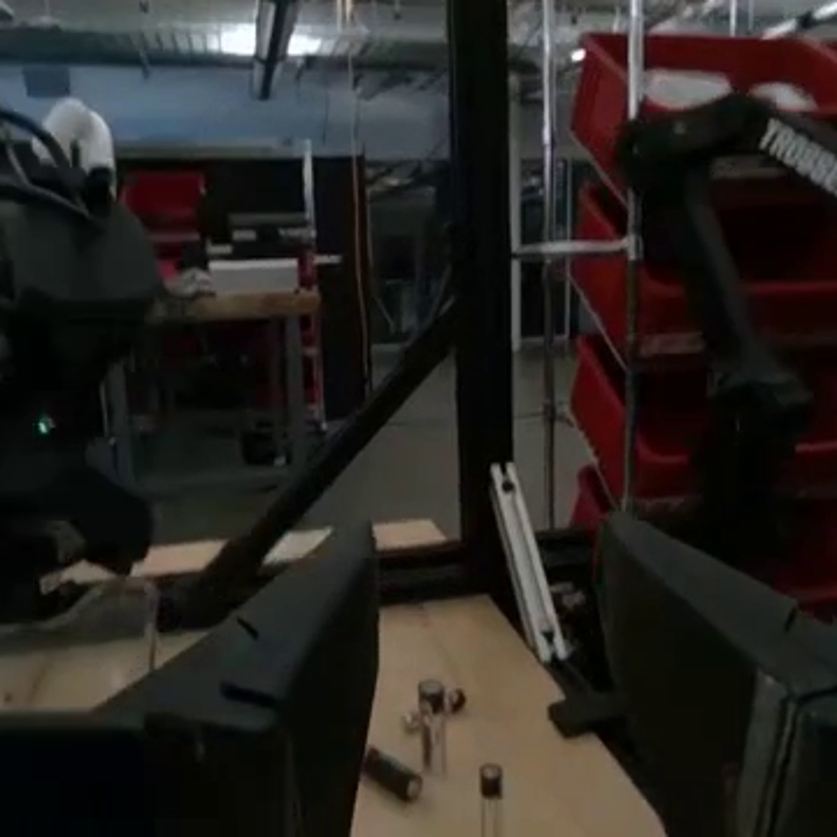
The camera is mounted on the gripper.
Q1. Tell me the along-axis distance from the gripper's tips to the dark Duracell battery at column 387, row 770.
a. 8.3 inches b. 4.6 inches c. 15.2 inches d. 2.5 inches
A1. a

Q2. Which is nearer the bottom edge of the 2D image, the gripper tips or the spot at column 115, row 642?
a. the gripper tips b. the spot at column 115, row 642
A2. b

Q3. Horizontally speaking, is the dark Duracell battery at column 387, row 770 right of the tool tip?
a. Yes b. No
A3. b

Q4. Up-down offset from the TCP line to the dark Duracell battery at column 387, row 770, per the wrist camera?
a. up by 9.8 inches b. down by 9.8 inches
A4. b

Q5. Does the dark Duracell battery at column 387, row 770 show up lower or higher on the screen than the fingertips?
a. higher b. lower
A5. b

